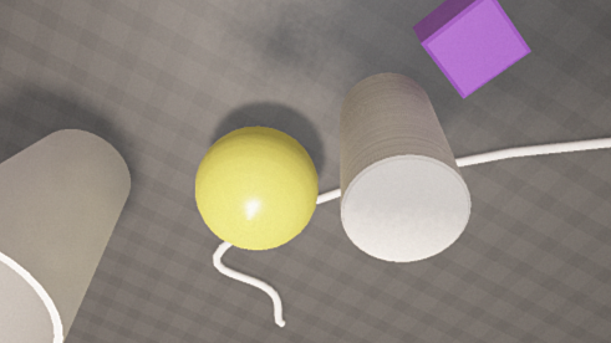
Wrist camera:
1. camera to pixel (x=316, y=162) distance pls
~26.0 cm
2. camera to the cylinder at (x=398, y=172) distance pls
~16.5 cm
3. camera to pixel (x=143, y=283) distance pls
~30.6 cm
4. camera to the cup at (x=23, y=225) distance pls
~17.9 cm
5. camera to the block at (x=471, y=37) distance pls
~19.9 cm
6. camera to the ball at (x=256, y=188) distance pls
~20.8 cm
